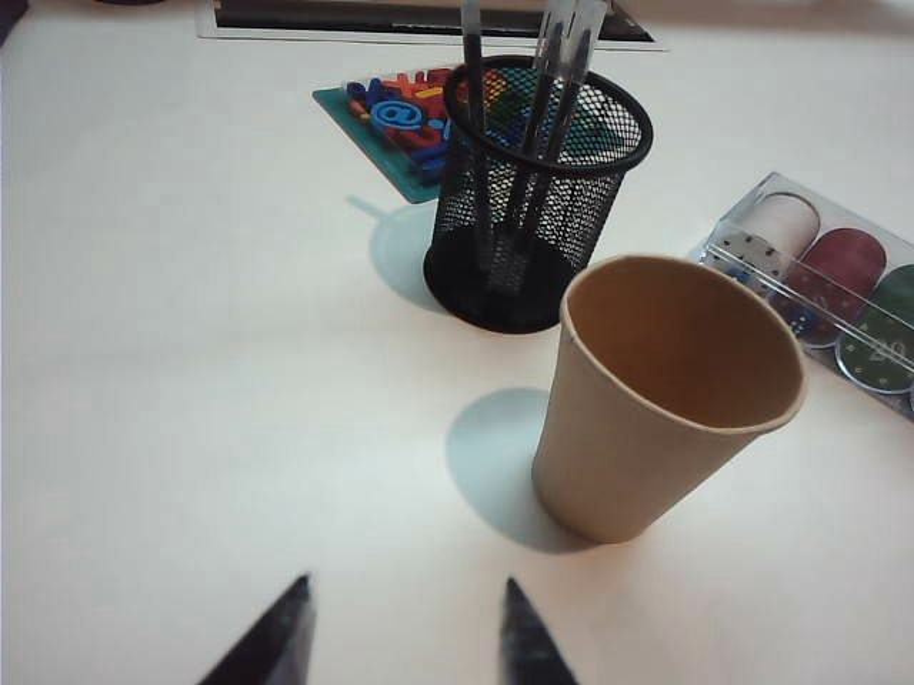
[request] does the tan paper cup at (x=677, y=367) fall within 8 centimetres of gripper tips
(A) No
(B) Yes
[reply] A
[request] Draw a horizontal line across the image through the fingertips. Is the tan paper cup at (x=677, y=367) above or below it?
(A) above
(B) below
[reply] A
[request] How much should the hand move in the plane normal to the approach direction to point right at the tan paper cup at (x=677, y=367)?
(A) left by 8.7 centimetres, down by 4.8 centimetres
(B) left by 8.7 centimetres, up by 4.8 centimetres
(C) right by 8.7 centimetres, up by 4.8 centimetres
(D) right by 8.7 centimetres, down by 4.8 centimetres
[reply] D
